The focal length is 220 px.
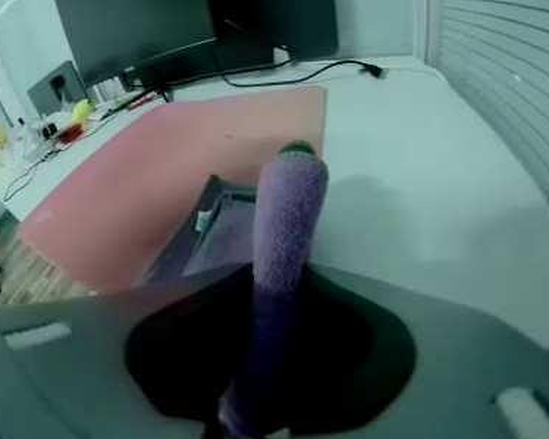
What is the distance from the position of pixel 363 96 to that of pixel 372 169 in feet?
0.635

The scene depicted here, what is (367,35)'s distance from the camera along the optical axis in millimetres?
424

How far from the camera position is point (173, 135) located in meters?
0.352

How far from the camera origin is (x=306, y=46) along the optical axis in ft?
1.488

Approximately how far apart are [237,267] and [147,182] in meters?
0.234

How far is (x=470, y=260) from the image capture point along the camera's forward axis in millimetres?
139

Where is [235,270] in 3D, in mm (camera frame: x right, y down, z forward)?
(-18, 24, 106)

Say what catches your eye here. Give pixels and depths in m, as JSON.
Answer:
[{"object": "cloth", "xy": [285, 226], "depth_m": 0.099}]

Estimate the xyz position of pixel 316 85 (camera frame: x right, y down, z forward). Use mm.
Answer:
(84, -260, 380)

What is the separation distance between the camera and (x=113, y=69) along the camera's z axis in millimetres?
498

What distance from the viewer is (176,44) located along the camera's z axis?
0.395 meters

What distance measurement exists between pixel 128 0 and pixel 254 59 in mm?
382

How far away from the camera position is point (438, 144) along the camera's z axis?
213 millimetres

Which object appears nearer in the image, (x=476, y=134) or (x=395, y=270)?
(x=395, y=270)

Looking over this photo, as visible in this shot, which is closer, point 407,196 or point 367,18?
point 407,196

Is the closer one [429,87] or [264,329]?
[264,329]

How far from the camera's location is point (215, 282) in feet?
0.306

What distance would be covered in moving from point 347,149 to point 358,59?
0.431 metres
